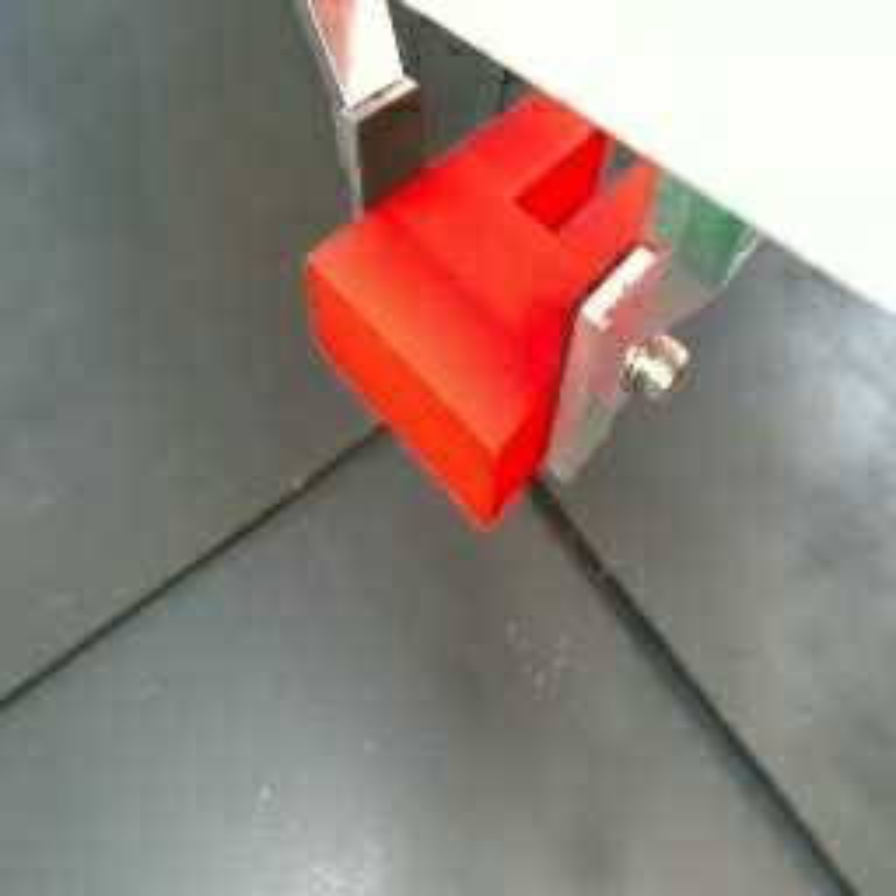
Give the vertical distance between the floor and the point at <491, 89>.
0.089 m.

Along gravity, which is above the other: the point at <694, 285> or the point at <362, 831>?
The point at <694, 285>.

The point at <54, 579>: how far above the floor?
0.026 m.

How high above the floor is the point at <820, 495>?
0.068 m.

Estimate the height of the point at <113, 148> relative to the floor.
0.113 m.

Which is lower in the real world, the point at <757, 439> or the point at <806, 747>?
The point at <806, 747>.

